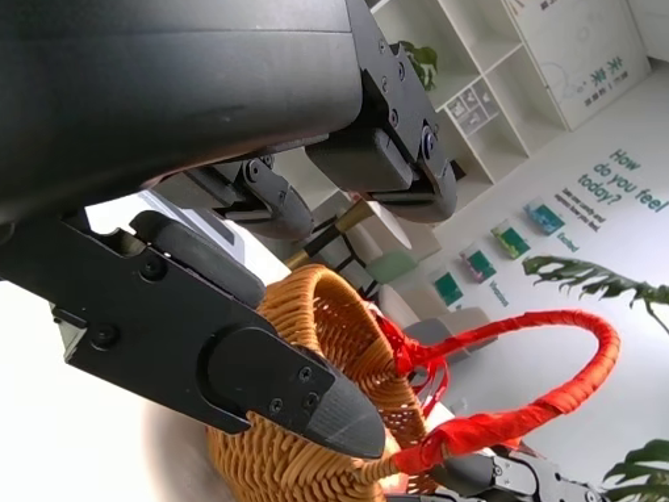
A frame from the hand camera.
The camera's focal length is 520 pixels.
**Question:** What's the depth to the surface at (275, 0) (metres)?
**Answer:** 0.08 m.

**Question:** Find the distance between the surface at (668, 159) and the camera. I need it in metres.
**Answer:** 3.14 m.

**Question:** Now determine: the surface at (439, 195) or the surface at (552, 183), which is farther from the camera?
**Answer:** The surface at (552, 183).

**Question:** the camera and the surface at (632, 241) less than 4 m apart?
**Answer:** Yes.

**Question:** Would the surface at (218, 133) be more than 0.047 m from the camera in this shot?
**Answer:** Yes.

**Question:** Measure the straight-line distance from the surface at (439, 195) to the surface at (218, 133). I need it in metres.
**Answer:** 0.09 m.

**Question:** From this vantage point, how far off is the surface at (590, 206) (metres)?
**Answer:** 3.30 m.

